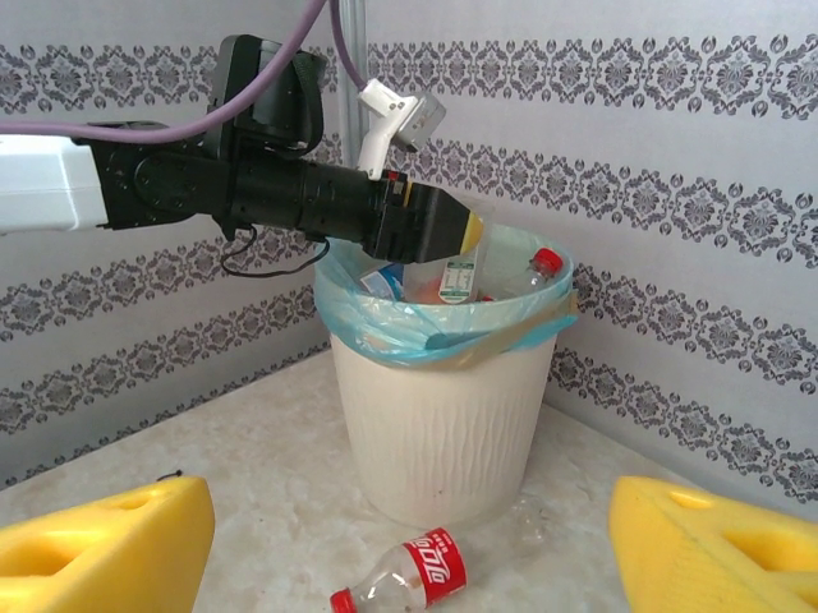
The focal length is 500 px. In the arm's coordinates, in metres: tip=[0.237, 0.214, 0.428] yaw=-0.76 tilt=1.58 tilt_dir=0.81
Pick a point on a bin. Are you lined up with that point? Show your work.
Bin: pixel (440, 395)
Where the gripper would land if lowered straight down: below the image
Error right in the image ~ 0.029 m
Error up in the image ~ 0.321 m
Image right, in the arm's axes = (cos(yaw), sin(yaw)) = (cos(-0.76), sin(-0.76)) = (0.725, -0.689)
Image up, in the arm's axes = (-sin(yaw), cos(yaw)) = (0.689, 0.725)
Move = error right * image right + error up * image up = 0.029 * (0.725, -0.689) + 0.321 * (0.689, 0.725) = (0.242, 0.213) m
Goal = tip + move = (0.237, 0.214) + (0.242, 0.213) = (0.479, 0.427) m
Length of the move = sqrt(0.242**2 + 0.213**2) = 0.322 m
Lined up (within 0.02 m)? 0.322 >= 0.02, so no
